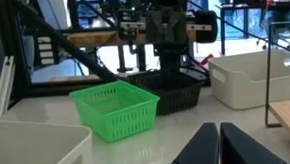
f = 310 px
Please report the distance between the lens and the point at (1, 102).
70.4 centimeters.
How far back is the point at (64, 101) relative to the point at (162, 30), as seen by the camera?
16.7 centimeters.
Which one is closer up, the point at (65, 94) or the dark basket at (179, 91)?
The dark basket at (179, 91).
The dark basket at (179, 91) and the point at (64, 101): distance?
27.6 centimeters.
Could you estimate how far the point at (121, 26) is from the camera?
60.1 centimeters.
Which of the point at (6, 141) and the point at (87, 80) is at the greater distance from the camera?
The point at (87, 80).
distance the point at (65, 94) and the point at (87, 80)
6.0 centimeters.
